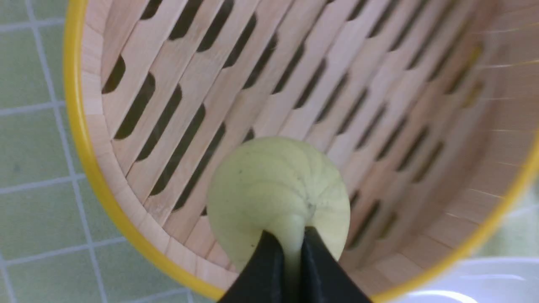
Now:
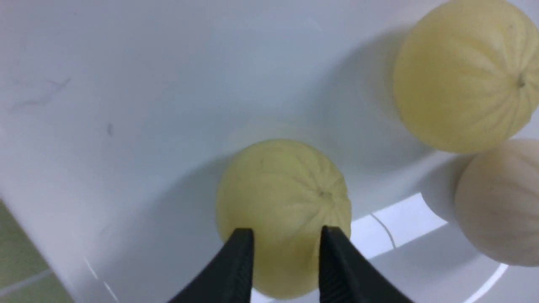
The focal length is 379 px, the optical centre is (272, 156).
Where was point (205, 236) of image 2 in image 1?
out of view
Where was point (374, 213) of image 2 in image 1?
out of view
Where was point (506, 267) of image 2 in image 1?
out of view
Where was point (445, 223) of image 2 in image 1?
out of view
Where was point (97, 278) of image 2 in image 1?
out of view
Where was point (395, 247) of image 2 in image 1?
out of view
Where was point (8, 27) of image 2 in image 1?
out of view
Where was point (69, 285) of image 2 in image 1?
out of view
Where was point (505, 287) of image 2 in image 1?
out of view
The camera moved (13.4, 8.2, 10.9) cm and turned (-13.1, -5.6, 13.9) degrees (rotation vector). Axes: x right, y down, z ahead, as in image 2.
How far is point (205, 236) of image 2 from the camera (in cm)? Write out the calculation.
In image 1: out of view, so can't triangulate
Depth ≈ 16.9 cm
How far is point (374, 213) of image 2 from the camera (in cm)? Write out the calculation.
In image 1: out of view, so can't triangulate
Depth ≈ 17.9 cm
